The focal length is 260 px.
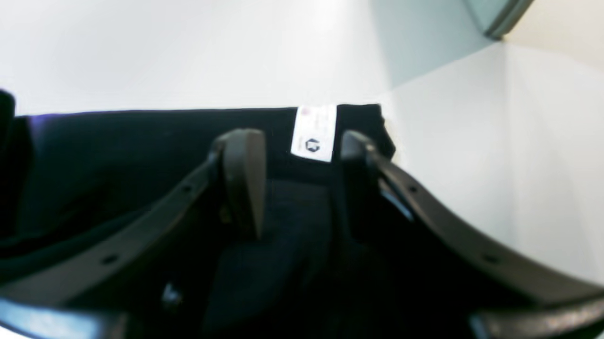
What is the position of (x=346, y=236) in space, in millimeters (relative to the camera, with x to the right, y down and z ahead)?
(27, 41, 162)

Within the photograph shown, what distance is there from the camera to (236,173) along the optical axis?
0.084 m

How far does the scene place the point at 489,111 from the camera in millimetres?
245

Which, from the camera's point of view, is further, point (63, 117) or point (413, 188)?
point (63, 117)

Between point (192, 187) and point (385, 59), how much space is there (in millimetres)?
248

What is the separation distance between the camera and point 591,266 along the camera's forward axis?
185mm

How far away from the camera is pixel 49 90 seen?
0.207 m

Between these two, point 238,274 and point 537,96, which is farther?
point 537,96

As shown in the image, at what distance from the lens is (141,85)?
0.218 metres

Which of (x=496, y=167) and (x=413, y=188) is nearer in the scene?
(x=413, y=188)

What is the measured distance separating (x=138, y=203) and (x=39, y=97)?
0.457ft

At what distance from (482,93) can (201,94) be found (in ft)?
0.878

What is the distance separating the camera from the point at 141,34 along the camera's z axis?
24.7cm

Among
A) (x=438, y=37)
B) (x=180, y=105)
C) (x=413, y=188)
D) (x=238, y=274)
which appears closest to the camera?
(x=413, y=188)

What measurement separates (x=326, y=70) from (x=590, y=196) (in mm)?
251

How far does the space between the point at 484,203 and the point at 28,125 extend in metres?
0.341

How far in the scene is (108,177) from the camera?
0.534ft

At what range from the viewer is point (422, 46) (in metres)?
0.279

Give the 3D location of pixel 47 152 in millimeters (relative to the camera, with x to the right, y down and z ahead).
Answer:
(-172, -12, 172)

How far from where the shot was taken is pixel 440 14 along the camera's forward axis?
0.311 meters

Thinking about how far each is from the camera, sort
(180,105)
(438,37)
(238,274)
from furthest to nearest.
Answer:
1. (438,37)
2. (180,105)
3. (238,274)

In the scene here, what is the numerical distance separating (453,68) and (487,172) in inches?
4.80

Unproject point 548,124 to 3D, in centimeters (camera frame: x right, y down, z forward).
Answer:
(23.6, -4.4, 24.5)
